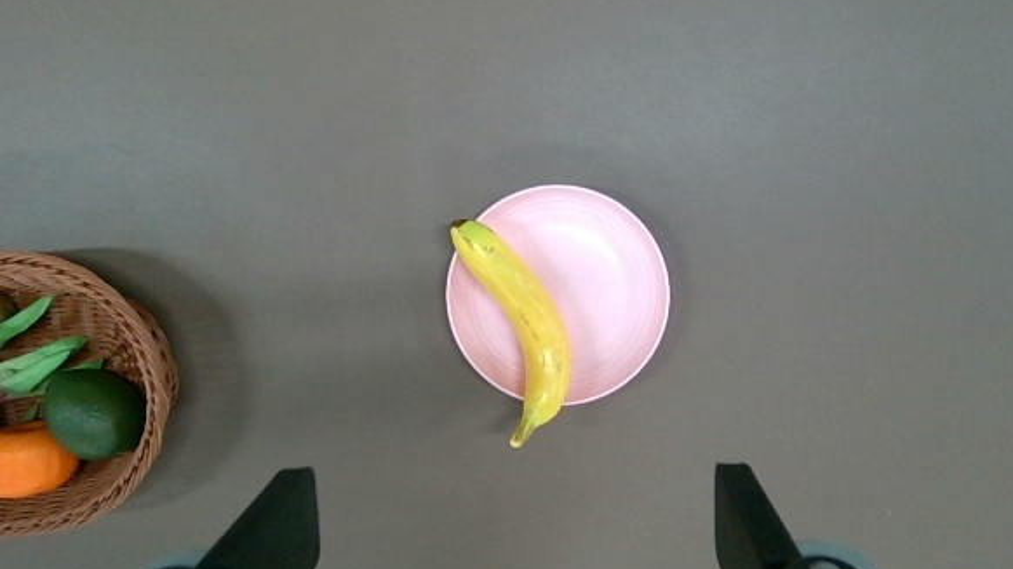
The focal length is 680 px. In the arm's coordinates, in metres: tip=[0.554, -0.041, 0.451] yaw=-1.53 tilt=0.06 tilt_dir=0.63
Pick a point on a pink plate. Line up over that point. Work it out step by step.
Pink plate: pixel (585, 246)
Going straight down, the gripper lands at: (562, 266)
Error right in the image ≈ 0.022 m
Error up in the image ≈ 0.018 m
Image right, in the arm's axes = (cos(yaw), sin(yaw)) = (cos(-1.53), sin(-1.53)) = (0.041, -0.999)
Image up, in the arm's axes = (-sin(yaw), cos(yaw)) = (0.999, 0.041)
Move = error right × image right + error up × image up = 0.022 × (0.041, -0.999) + 0.018 × (0.999, 0.041) = (0.019, -0.021) m
New position = tip + move = (0.554, -0.041) + (0.019, -0.021) = (0.573, -0.062) m
Distance to move = √(0.019² + (-0.021)²) = 0.028 m
Lined up already (within 0.02 m)? 0.028 ≥ 0.02, so no
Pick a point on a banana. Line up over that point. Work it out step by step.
Banana: pixel (484, 254)
Going straight down, the gripper lands at: (562, 266)
Error right in the image ≈ -0.062 m
Error up in the image ≈ 0.016 m
Image right, in the arm's axes = (cos(yaw), sin(yaw)) = (cos(-1.53), sin(-1.53)) = (0.041, -0.999)
Image up, in the arm's axes = (-sin(yaw), cos(yaw)) = (0.999, 0.041)
Move = error right × image right + error up × image up = -0.062 × (0.041, -0.999) + 0.016 × (0.999, 0.041) = (0.013, 0.063) m
New position = tip + move = (0.554, -0.041) + (0.013, 0.063) = (0.567, 0.022) m
Distance to move = √(0.013² + 0.063²) = 0.064 m
Lined up already (within 0.02 m)? 0.064 ≥ 0.02, so no
